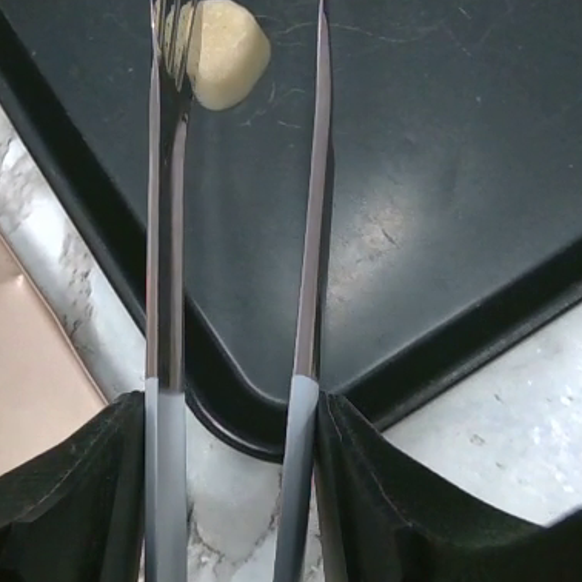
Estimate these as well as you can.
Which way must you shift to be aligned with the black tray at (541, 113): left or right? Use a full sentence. Aligning the TCP with the black tray at (541, 113) requires a shift to the right.
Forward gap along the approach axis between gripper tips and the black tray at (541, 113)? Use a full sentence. Along the gripper's pointing direction, the black tray at (541, 113) lies ahead of the fingertips by 4.2 inches.
